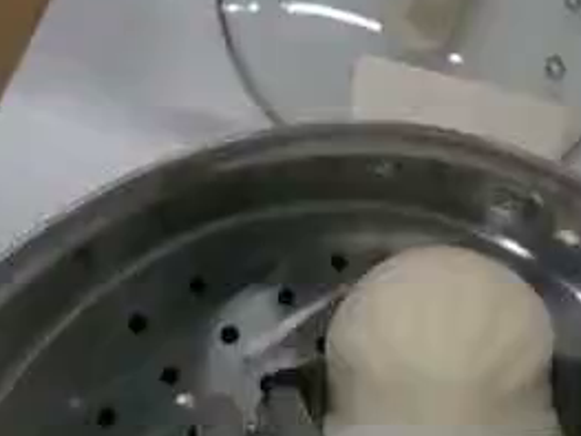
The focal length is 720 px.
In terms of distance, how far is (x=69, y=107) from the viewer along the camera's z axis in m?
0.451

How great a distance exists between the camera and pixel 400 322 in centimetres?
18.9

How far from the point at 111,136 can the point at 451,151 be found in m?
0.276

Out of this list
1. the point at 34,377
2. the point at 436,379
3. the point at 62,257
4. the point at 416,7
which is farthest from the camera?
the point at 416,7

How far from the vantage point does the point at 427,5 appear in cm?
40.6

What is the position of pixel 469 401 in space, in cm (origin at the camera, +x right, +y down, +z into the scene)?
(4.5, 4.6, 17.7)

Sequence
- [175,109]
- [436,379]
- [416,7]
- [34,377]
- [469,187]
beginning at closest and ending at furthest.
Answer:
[436,379] → [469,187] → [34,377] → [416,7] → [175,109]

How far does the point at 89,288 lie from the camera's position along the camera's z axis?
0.263 m

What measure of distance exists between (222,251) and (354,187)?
0.185ft

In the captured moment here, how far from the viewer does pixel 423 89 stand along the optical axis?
249 millimetres

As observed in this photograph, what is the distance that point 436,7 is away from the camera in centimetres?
40.5

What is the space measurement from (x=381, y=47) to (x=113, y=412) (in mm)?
295

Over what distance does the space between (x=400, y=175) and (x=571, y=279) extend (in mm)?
78

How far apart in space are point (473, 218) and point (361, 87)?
0.205ft

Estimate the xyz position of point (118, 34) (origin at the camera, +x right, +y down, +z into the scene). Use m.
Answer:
(-0.104, -0.113, 0.463)

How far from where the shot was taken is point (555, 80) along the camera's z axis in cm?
44.4

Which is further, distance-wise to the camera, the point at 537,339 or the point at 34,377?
the point at 34,377

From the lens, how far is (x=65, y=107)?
0.451m

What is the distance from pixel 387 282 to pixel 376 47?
0.976 feet

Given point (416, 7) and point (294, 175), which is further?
point (416, 7)

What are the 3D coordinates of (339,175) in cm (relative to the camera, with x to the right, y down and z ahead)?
(1.7, -1.4, 24.8)

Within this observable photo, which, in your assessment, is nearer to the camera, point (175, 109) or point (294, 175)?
point (294, 175)

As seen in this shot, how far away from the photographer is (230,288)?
274mm
